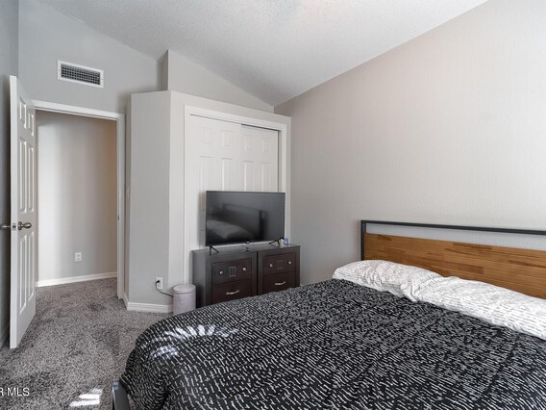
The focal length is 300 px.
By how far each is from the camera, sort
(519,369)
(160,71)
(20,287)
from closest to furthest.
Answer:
(519,369)
(20,287)
(160,71)

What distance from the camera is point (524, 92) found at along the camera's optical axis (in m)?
1.88

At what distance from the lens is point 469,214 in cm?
212

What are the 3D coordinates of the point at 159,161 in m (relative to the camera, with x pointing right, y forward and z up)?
(-1.16, 3.02, 0.44)

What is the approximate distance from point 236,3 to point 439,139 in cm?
194

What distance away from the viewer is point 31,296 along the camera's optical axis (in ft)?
8.96

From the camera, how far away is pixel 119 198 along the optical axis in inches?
132

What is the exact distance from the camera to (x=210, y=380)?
996mm

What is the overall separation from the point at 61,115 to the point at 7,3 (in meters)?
1.66

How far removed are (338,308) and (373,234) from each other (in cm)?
123

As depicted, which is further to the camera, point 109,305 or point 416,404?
point 109,305

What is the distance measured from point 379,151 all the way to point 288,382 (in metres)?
2.25

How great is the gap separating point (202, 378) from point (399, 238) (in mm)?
2012

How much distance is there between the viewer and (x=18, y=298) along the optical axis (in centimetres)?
224

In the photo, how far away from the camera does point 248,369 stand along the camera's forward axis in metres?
1.06

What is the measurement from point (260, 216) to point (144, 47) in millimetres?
2311

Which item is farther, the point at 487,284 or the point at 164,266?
the point at 164,266

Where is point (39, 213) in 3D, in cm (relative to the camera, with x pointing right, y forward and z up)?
(-303, 385, -11)

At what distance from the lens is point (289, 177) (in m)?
3.84

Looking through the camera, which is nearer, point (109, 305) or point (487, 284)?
point (487, 284)

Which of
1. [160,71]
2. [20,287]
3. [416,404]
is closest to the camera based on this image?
[416,404]

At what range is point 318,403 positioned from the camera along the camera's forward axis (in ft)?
2.91

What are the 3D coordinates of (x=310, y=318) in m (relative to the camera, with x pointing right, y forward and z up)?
(0.19, 1.53, -0.58)
